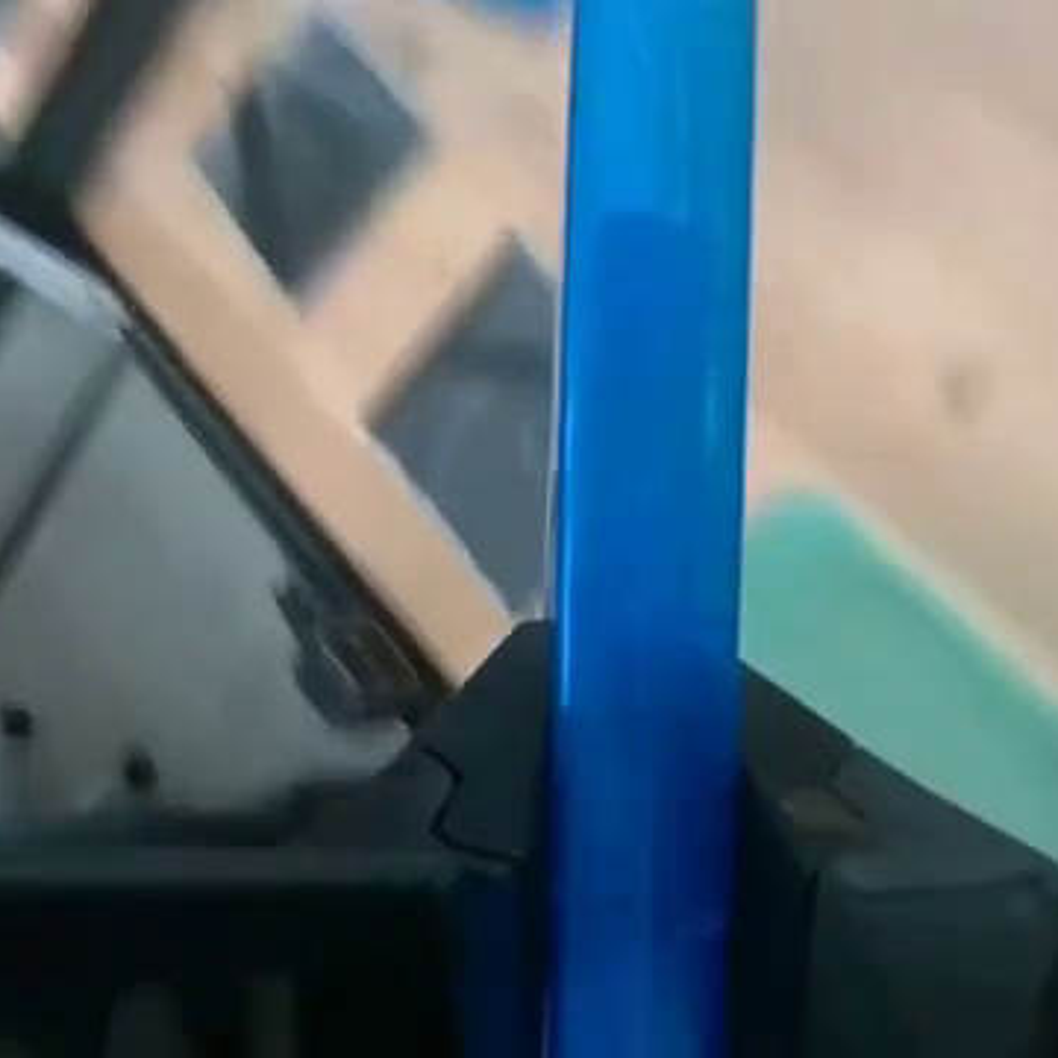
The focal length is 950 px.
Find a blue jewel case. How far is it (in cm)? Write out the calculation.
Pixel: (656, 442)
Endpoints: (557, 526), (739, 531)
Size in pixels = sqrt((739 - 557)^2 + (531 - 526)^2) = 182 px
Actual size ≈ 1.4 cm
Distance = focal length * actual size / size in pixels = 950 * 1.4 / 182 = 7.3 cm
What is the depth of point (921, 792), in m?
0.07
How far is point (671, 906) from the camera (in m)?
0.07
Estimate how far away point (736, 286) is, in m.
0.07
